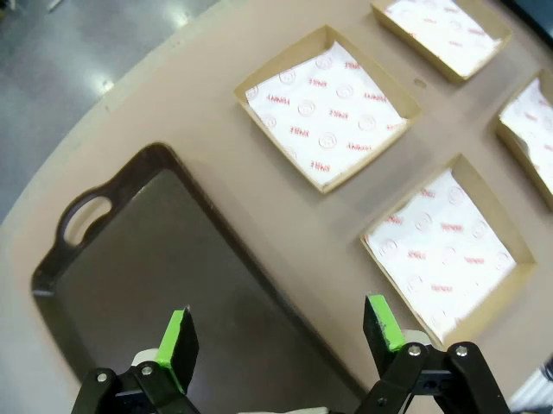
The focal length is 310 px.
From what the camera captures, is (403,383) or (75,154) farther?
(75,154)

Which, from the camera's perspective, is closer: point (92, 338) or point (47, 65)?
point (92, 338)

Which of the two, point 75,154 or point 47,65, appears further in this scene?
point 47,65

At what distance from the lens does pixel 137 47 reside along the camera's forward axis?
1.108 meters

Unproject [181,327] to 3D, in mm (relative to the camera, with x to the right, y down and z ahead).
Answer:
(-37, 46, 115)

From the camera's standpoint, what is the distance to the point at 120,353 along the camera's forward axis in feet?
1.025

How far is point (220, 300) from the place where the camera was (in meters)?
0.301

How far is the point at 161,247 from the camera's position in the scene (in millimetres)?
319

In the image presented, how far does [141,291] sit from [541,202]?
462 mm

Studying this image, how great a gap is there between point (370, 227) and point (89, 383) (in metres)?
0.265

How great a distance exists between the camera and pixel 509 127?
0.804 feet

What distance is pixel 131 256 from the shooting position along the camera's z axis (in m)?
0.324

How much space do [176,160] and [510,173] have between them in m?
0.360

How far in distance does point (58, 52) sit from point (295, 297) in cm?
177.6

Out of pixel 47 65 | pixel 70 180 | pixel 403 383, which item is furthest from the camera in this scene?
pixel 47 65

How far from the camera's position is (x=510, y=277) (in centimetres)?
25.4

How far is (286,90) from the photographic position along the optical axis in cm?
31.7

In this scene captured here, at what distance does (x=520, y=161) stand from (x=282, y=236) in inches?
10.81

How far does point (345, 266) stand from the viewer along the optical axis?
0.289m

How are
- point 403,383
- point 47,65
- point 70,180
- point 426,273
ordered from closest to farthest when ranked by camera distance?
point 403,383, point 426,273, point 70,180, point 47,65

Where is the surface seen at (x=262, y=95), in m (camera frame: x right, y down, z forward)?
(-0.014, -0.123, 0.317)

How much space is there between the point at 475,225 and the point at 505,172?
0.073 meters

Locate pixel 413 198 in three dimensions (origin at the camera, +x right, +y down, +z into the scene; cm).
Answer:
(13.4, -1.2, 28.2)
